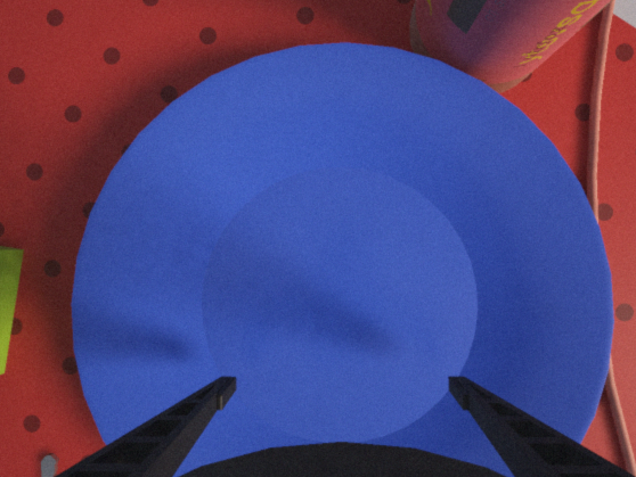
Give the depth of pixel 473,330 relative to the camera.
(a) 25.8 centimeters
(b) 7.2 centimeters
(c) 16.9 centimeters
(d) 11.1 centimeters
(c)
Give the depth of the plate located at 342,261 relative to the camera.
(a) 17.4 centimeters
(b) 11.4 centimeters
(a)
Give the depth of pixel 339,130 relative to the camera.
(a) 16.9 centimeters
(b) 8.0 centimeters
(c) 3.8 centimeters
(a)
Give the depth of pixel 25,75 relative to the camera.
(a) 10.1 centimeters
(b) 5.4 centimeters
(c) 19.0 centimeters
(c)
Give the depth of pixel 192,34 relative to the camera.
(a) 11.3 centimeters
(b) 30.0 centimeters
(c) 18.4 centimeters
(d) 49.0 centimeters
(c)
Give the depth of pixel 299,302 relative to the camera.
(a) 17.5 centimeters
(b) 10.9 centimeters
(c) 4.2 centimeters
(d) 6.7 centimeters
(a)
